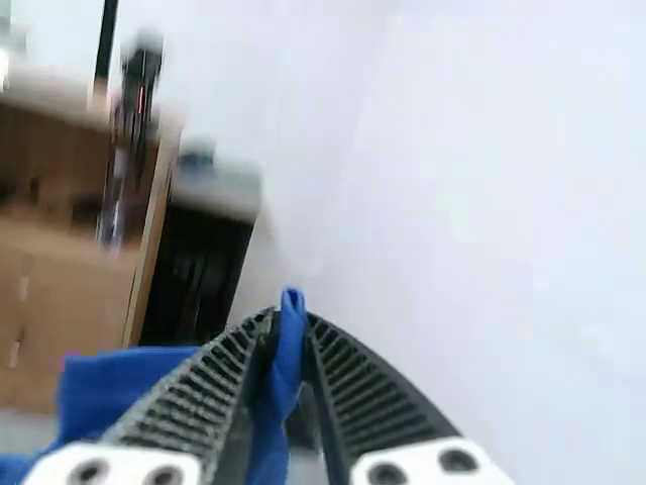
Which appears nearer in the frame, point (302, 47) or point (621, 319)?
point (621, 319)

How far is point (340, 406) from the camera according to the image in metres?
0.092

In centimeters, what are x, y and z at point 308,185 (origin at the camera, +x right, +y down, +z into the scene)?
(-2.9, -16.2, 144.0)

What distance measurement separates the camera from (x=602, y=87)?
0.641 meters

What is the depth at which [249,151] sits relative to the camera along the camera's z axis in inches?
54.99

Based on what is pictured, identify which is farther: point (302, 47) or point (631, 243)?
point (302, 47)

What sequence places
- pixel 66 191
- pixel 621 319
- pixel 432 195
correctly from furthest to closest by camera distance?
pixel 66 191 → pixel 432 195 → pixel 621 319

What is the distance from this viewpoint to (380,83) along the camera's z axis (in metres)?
1.271

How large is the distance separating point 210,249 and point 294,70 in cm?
58.1

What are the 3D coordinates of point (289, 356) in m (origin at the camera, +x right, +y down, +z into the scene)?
(-0.008, 0.032, 0.122)

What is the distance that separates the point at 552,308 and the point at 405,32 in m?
0.848

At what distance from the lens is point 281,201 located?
143.8cm

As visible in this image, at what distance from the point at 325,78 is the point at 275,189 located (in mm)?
366

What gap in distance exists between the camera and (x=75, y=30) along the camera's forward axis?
1248 mm

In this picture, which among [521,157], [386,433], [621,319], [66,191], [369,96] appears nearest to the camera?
[386,433]

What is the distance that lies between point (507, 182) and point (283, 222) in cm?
81.4

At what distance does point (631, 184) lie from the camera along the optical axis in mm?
573

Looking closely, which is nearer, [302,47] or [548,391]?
[548,391]

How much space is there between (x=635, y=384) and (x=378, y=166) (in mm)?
775

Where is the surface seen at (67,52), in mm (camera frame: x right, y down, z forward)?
(-688, -507, 1262)

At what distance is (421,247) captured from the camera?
3.087 ft

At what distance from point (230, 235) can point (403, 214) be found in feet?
1.728

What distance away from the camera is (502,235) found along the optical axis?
74.6 centimetres
